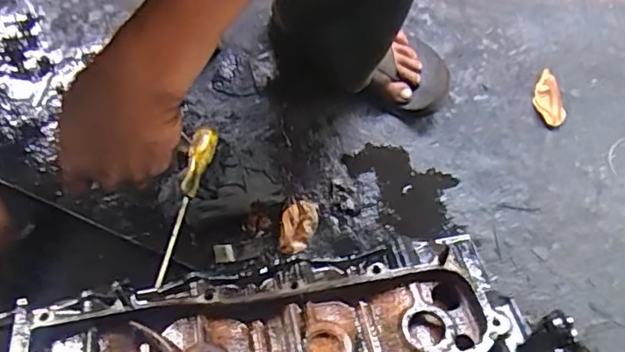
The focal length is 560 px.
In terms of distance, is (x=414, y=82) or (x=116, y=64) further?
(x=414, y=82)

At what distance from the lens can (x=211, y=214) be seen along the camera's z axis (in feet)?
2.498

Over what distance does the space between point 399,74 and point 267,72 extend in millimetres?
196

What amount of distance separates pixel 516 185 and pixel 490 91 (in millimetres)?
149

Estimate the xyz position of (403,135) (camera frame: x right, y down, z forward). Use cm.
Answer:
(13.4, -6.0, 83.5)

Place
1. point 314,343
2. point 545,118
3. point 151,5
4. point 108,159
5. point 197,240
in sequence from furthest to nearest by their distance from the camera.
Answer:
1. point 545,118
2. point 197,240
3. point 314,343
4. point 108,159
5. point 151,5

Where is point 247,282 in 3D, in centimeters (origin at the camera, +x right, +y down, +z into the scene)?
(-6.7, 10.9, 56.9)

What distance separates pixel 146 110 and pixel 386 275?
30.6 centimetres

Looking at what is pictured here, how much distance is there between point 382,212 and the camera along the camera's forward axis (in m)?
0.798

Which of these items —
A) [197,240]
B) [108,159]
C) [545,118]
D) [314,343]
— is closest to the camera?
[108,159]

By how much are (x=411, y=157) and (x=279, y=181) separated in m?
0.197

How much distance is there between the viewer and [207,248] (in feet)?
2.513

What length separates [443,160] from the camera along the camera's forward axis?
2.729ft

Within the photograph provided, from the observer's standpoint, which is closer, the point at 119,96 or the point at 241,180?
the point at 119,96

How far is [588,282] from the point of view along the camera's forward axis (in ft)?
2.601

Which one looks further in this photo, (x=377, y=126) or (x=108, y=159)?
(x=377, y=126)

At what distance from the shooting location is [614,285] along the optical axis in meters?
0.795

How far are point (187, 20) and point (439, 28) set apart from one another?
640 mm

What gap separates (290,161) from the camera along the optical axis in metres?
0.811

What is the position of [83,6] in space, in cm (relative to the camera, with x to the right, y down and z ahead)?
(-35.3, -26.1, 84.7)

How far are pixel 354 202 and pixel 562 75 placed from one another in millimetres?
389

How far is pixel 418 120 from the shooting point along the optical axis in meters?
0.848

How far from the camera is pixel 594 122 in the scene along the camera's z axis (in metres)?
0.867
